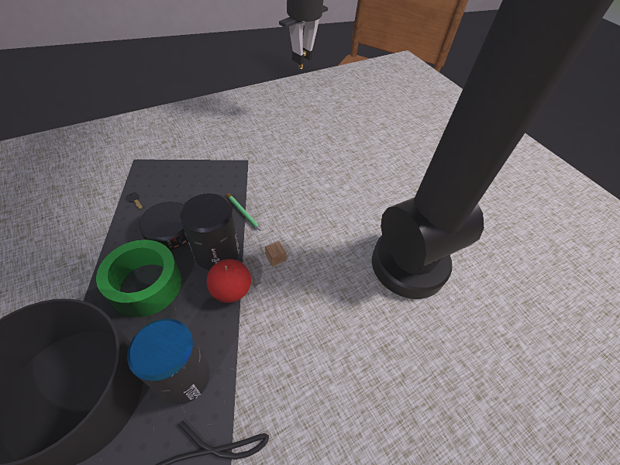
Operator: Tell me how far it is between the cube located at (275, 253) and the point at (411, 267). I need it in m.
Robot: about 0.212 m
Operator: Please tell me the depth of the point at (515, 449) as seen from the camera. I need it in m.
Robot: about 0.437 m
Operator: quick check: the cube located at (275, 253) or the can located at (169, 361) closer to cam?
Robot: the can
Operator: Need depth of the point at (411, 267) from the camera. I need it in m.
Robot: about 0.492 m
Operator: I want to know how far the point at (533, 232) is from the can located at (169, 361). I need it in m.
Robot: about 0.664 m
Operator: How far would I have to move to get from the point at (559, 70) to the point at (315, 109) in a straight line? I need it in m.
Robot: about 0.628 m
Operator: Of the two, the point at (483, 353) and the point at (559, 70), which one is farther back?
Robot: the point at (483, 353)
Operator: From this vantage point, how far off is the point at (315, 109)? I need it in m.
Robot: about 0.859 m
